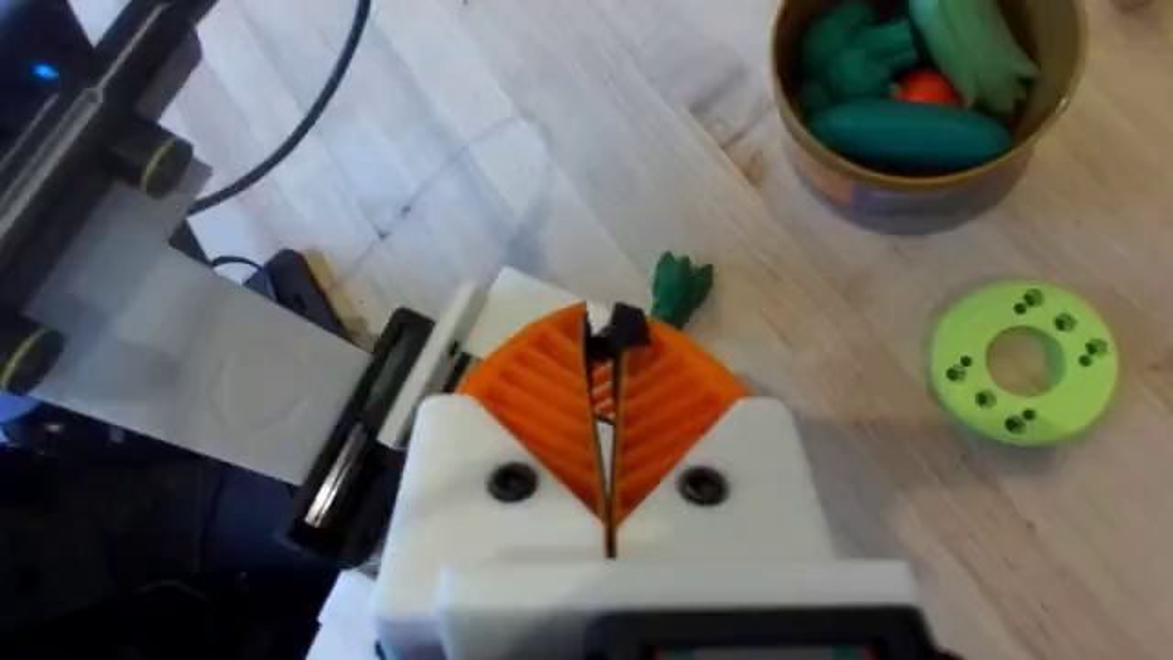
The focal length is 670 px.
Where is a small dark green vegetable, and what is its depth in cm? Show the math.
Location: (682, 281)
Endpoints: (653, 281), (704, 300)
Size in pixels = √((704 − 653)² + (300 − 281)²) = 54 px
True size ≈ 3.5 cm
Distance = focal length × true size / size in pixels = 670 × 3.5 / 54 = 43.4 cm
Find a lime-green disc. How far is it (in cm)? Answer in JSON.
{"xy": [1021, 360], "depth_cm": 37.5}
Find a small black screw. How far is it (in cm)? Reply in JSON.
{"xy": [616, 330], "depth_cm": 17.9}
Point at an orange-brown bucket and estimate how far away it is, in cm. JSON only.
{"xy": [880, 184], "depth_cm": 32.6}
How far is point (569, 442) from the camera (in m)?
0.153
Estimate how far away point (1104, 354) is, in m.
0.353
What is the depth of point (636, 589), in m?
0.107
